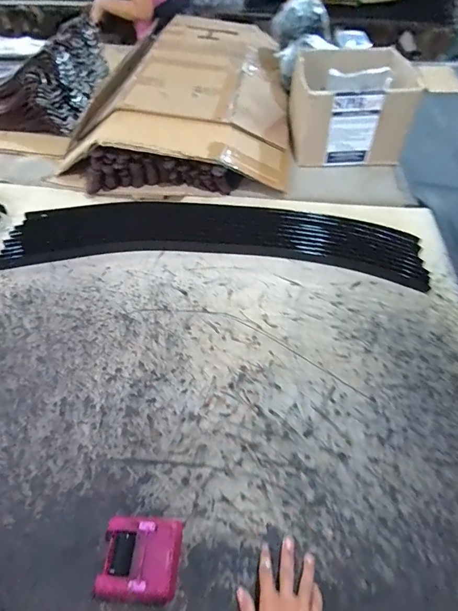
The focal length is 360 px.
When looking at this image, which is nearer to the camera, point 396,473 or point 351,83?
point 396,473

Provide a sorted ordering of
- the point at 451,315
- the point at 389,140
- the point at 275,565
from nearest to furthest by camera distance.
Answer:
the point at 275,565, the point at 451,315, the point at 389,140

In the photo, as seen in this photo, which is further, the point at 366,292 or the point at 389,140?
the point at 389,140

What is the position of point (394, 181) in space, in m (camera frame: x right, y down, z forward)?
(0.525, -0.391, 1.149)

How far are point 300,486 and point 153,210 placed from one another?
0.78m

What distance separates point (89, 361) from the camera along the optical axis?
0.77 metres

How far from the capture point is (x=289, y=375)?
0.75 meters

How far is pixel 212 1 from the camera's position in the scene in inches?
88.72

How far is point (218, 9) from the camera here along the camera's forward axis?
2.29m

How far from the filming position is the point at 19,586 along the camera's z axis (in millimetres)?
546

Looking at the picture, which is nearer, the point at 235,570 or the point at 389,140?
the point at 235,570

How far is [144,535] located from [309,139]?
3.793ft

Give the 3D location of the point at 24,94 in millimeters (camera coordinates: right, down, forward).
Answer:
(-712, -732, 1264)

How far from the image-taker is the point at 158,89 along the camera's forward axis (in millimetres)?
1234

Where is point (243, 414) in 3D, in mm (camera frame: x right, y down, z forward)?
(29, 210, 700)

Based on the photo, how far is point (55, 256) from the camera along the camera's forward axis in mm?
952

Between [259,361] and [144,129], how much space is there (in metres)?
0.84

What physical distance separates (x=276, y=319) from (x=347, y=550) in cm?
44.9

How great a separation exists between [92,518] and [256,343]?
0.44 metres

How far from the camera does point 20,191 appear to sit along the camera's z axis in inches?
44.03

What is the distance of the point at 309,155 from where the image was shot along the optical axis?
1202 millimetres

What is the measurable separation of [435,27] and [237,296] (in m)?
2.40

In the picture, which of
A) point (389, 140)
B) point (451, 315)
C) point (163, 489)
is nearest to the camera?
point (163, 489)
